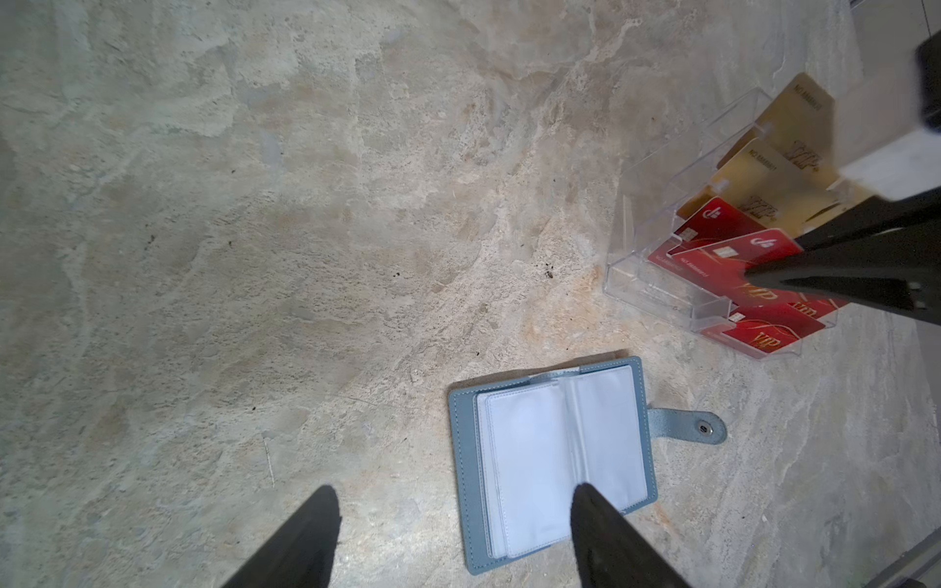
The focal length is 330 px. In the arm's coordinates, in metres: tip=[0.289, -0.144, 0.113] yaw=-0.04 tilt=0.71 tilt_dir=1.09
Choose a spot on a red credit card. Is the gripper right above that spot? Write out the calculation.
Red credit card: at (717, 223)
Spot straight below the gripper: (386, 435)
Offset right in the image ≈ 0.210 m
Offset up in the image ≈ 0.128 m
Image right, in the arm's axes = (cos(yaw), sin(yaw)) = (cos(-0.04), sin(-0.04)) = (0.999, -0.040)
Image up, in the arm's axes = (-sin(yaw), cos(yaw)) = (0.040, 0.999)
Move = offset right × image right + offset up × image up = 0.210 × (0.999, -0.040) + 0.128 × (0.040, 0.999) = (0.215, 0.119) m
New position = tip + move = (0.289, -0.144) + (0.215, 0.119) = (0.504, -0.025) m
Distance to move = √(0.215² + 0.119²) = 0.246 m
Lined up (within 0.02 m)? 0.246 ≥ 0.02, so no
